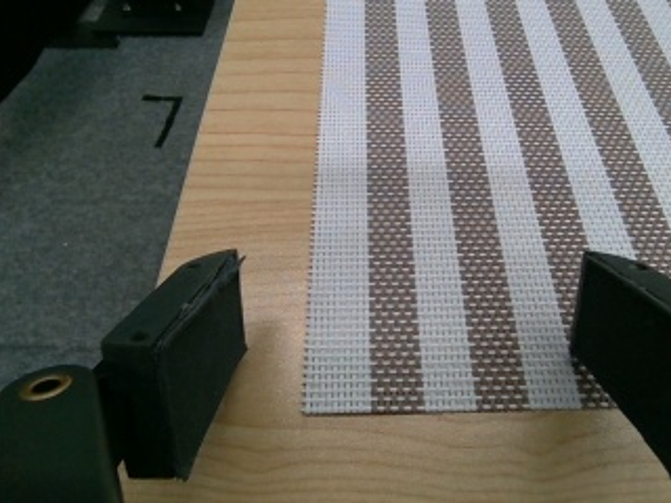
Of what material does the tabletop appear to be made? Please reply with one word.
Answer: Wood
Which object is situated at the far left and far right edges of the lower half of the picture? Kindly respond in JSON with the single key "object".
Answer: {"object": "gripper fingers"}
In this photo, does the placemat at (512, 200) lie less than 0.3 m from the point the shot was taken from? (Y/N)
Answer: Y
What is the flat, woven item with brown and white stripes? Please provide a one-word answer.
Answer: Placemat
